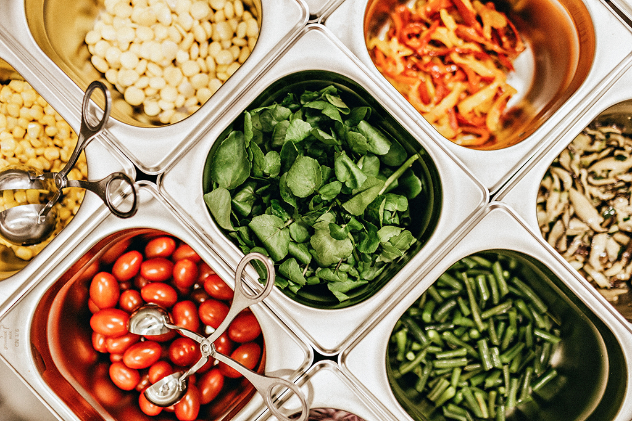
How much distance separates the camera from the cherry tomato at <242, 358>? 364 millimeters
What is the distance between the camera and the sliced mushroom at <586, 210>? 386 millimeters
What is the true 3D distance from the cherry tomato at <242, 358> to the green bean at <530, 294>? 232 millimeters
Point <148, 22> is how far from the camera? 401 millimeters
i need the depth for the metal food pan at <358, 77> 354 millimeters
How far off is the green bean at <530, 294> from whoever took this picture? 384 millimeters
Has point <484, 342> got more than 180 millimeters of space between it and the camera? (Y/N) Y
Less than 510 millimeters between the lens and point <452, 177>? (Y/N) Y
